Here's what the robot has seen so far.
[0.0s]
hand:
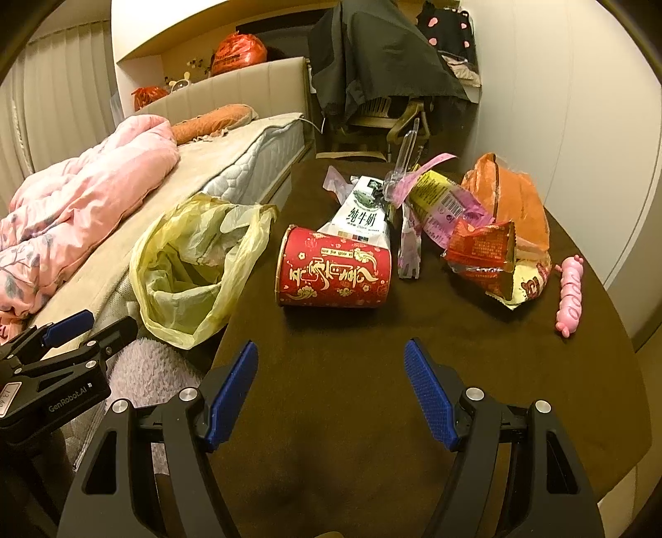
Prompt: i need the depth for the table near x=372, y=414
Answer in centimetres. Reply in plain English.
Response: Close to 15.7cm.

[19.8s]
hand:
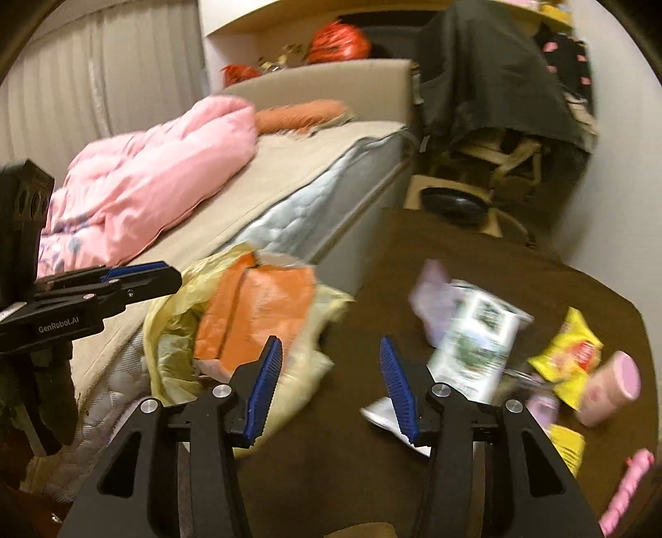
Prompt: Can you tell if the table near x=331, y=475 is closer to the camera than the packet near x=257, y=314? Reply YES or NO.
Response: YES

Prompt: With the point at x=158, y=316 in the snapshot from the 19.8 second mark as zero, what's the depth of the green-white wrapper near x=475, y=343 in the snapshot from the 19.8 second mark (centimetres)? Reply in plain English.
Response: Depth difference is -7.4cm.

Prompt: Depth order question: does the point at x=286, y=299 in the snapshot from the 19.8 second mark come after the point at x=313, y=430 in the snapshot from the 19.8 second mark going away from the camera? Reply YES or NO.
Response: YES

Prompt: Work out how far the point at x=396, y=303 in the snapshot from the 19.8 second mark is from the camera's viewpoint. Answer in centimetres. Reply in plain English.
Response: Around 24.8cm.

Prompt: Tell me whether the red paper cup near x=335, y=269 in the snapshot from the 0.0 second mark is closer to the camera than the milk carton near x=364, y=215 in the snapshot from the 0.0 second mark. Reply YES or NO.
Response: YES

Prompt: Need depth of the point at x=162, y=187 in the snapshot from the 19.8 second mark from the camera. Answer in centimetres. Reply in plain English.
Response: Maybe 37.2cm.

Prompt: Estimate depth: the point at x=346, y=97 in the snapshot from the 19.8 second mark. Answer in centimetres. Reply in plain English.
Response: Depth: 102.9cm.

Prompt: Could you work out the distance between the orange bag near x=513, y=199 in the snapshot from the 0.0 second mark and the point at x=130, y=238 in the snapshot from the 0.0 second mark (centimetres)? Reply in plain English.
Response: Straight line: 58.4cm.

